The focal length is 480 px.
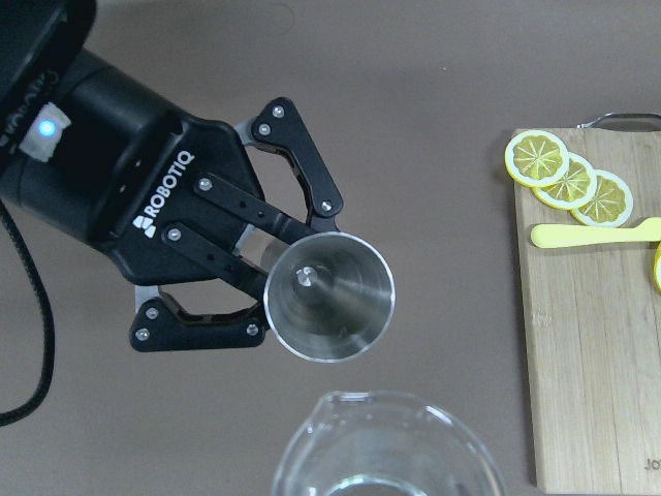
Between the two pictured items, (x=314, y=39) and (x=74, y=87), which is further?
(x=314, y=39)

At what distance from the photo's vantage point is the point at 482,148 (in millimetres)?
478

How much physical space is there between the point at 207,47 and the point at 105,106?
1.182 feet

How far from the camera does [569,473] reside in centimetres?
39.6

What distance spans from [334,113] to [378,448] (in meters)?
0.327

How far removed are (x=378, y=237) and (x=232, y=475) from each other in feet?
0.834

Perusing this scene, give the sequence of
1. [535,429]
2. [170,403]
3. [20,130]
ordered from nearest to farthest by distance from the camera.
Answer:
[20,130] → [535,429] → [170,403]

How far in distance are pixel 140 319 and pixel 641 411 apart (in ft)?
1.347

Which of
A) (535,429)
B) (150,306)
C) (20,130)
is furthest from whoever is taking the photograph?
(535,429)

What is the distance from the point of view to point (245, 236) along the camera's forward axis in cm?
22.7

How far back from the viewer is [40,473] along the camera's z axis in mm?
431

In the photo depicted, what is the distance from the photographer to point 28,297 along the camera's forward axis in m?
0.466

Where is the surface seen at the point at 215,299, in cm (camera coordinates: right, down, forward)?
(-11.2, 5.1, 45.8)

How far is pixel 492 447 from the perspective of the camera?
0.419 m

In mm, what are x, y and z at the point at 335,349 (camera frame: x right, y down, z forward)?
(1, 41, 189)

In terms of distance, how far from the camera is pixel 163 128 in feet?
0.693

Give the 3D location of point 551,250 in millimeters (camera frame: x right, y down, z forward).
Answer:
(200, 4, 436)

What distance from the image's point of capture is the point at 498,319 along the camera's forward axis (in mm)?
442

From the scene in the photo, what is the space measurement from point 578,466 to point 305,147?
36.0cm

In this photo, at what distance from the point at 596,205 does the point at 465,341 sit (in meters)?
0.174

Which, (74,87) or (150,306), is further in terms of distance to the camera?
(150,306)

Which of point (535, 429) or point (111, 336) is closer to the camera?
point (535, 429)

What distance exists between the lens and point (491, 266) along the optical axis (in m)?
0.453
